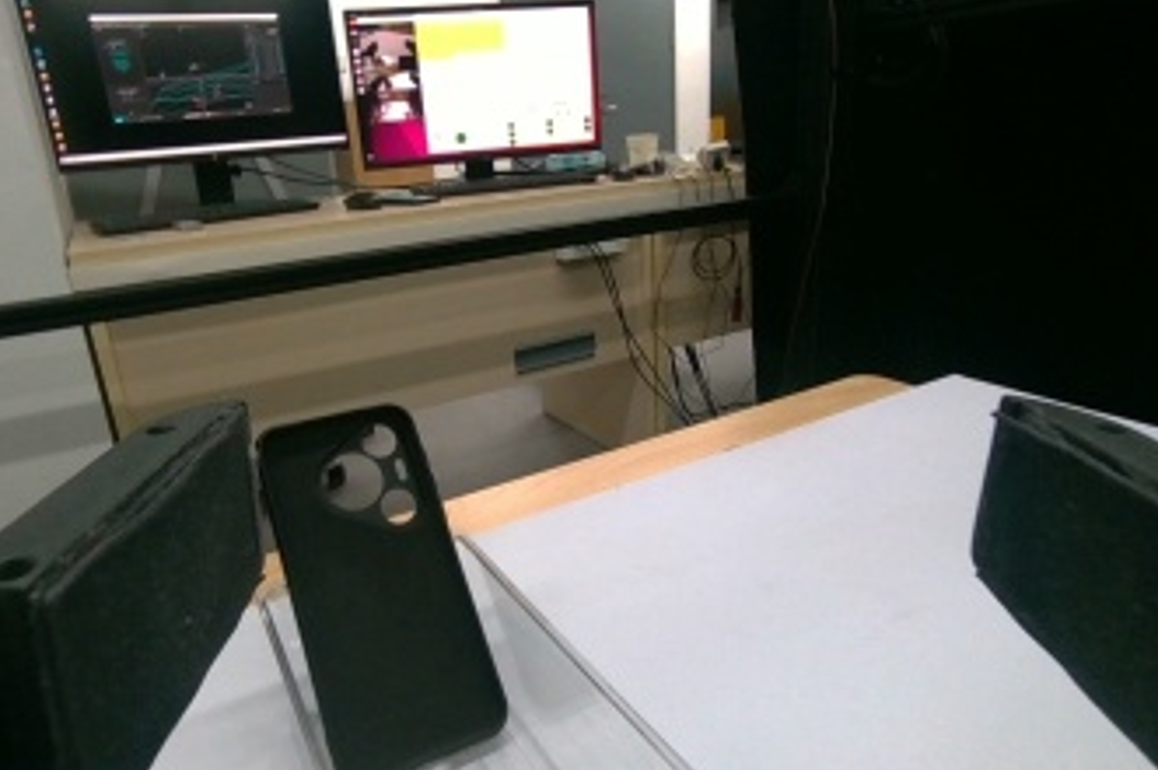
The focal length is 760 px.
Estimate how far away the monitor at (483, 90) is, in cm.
183.7
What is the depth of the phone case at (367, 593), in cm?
34.3
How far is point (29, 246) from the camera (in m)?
1.189
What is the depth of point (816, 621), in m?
0.407
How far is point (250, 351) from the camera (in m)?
1.425
